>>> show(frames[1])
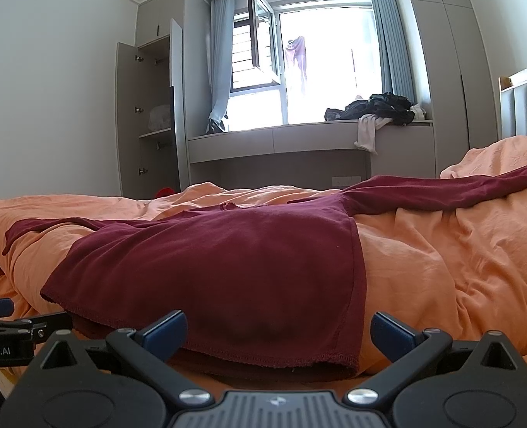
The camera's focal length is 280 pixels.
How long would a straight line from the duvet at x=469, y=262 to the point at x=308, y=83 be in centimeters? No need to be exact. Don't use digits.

two hundred seventy-six centimetres

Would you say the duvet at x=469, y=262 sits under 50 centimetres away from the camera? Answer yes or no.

yes

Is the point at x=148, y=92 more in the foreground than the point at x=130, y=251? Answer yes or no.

no

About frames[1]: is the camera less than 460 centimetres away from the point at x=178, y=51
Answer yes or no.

yes

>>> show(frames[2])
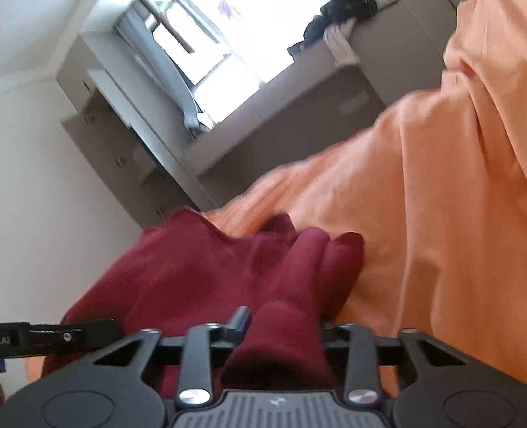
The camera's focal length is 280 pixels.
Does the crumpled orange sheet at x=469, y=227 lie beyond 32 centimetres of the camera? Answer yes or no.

no

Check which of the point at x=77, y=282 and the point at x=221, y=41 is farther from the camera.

the point at x=221, y=41

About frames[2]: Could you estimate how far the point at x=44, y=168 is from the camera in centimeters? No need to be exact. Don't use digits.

one hundred seventy-two centimetres

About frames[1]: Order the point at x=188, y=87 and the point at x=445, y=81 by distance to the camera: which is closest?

the point at x=445, y=81

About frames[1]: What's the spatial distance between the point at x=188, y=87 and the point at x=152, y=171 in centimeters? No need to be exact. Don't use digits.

eighty-six centimetres

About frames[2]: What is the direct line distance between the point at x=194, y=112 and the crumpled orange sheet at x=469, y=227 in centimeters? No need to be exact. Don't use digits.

two hundred thirty centimetres

